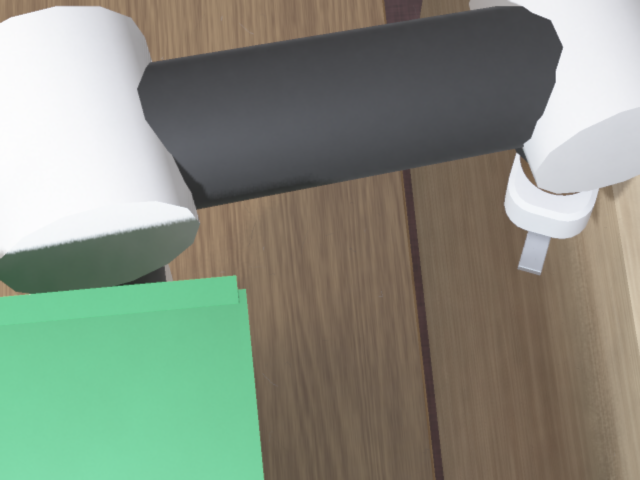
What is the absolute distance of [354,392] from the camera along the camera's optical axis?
112.7cm

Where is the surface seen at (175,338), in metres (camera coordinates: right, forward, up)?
(-0.060, 0.640, -0.041)

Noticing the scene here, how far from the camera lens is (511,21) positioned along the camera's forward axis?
0.773 meters

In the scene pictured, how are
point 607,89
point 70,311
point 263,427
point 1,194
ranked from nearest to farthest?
point 70,311 < point 1,194 < point 607,89 < point 263,427

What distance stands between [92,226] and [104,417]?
0.101 meters

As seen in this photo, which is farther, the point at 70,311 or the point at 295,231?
the point at 295,231

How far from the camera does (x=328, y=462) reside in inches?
43.57

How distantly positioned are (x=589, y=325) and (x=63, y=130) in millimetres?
542

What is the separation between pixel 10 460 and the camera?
61.9cm

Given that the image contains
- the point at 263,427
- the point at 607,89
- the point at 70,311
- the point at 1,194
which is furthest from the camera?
the point at 263,427

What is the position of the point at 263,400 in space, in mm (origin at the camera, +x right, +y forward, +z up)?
(-41, 1123, -116)

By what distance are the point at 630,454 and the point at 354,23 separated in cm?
42.4

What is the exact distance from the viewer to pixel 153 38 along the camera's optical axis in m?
1.236

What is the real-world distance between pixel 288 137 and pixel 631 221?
0.363 meters

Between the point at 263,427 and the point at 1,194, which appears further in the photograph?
the point at 263,427

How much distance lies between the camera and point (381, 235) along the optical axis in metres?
1.175

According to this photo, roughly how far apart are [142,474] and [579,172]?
30.7 centimetres

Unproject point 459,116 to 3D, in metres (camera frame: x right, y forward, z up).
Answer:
(0.068, 0.757, 0.060)

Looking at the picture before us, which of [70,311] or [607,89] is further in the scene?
[607,89]

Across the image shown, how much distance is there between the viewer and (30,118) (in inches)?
27.24

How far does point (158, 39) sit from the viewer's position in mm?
1236

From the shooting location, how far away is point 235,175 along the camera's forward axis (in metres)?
0.730

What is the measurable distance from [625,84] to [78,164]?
268 millimetres
